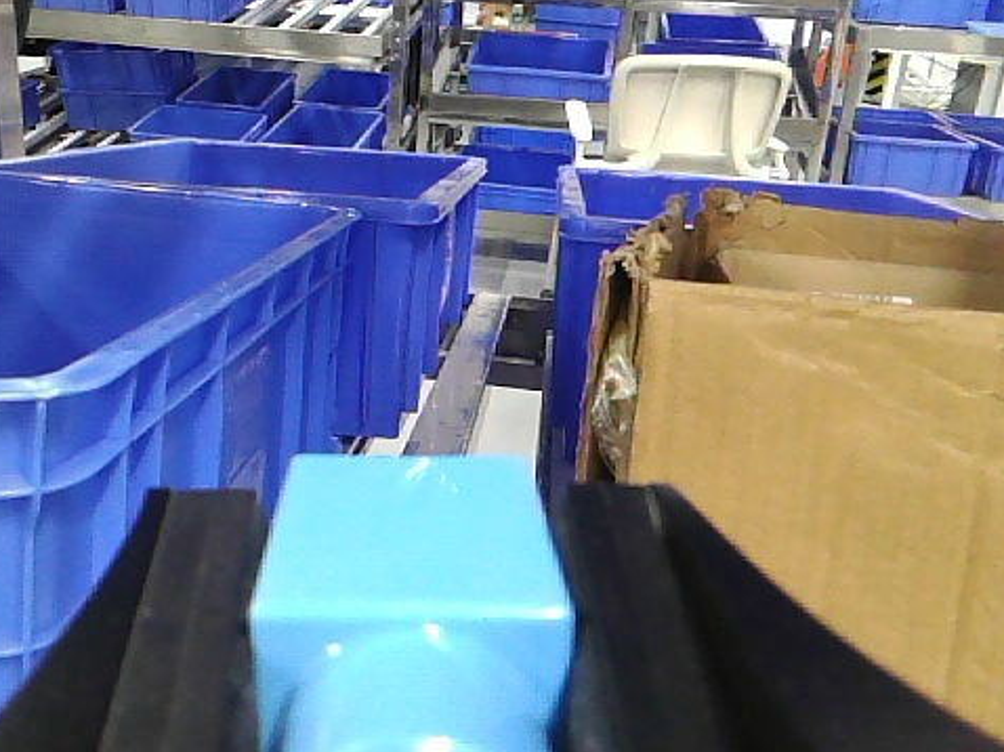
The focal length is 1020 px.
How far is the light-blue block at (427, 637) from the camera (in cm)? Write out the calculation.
Real size ≈ 2.7 cm
Edges: (255, 637), (572, 637)
Size in pixels = 572 - 255 = 317 px
Distance from the camera = focal length × real size / size in pixels = 1020 × 2.7 / 317 = 8.7 cm
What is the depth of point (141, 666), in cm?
8.0
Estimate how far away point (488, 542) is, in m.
0.100
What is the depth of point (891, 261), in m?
0.496
